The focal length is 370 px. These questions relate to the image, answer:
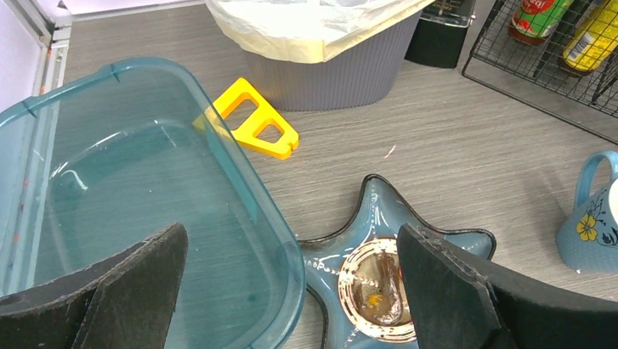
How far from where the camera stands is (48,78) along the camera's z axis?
0.56 metres

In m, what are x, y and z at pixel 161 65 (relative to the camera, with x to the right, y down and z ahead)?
(-0.169, -0.125, 0.422)

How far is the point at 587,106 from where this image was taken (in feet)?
1.61

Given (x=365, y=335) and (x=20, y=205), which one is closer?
(x=365, y=335)

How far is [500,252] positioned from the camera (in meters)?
0.40

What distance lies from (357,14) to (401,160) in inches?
8.05

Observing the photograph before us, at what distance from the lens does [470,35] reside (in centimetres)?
56.0

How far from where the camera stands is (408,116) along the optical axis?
49.1cm

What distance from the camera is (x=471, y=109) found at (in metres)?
0.50

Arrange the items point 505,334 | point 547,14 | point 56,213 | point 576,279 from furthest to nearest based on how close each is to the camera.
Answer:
point 547,14
point 56,213
point 576,279
point 505,334

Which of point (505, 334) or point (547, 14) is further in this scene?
point (547, 14)

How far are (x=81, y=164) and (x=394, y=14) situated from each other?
40.6cm

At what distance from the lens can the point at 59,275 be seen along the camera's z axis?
0.39 m

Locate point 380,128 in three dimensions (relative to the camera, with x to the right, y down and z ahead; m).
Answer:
(0.093, -0.059, 0.482)

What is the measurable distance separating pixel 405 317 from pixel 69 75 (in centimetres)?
55.5

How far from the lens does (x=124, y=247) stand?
40.7 cm

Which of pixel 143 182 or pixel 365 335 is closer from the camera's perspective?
pixel 365 335

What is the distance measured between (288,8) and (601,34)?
0.37m

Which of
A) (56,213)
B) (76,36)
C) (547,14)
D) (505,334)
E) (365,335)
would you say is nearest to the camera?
(505,334)

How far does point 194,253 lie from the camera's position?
40.3 centimetres

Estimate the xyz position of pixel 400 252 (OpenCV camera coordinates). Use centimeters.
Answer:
(3.6, 3.1, 14.5)

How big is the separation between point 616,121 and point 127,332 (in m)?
0.60

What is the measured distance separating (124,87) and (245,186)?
0.677ft
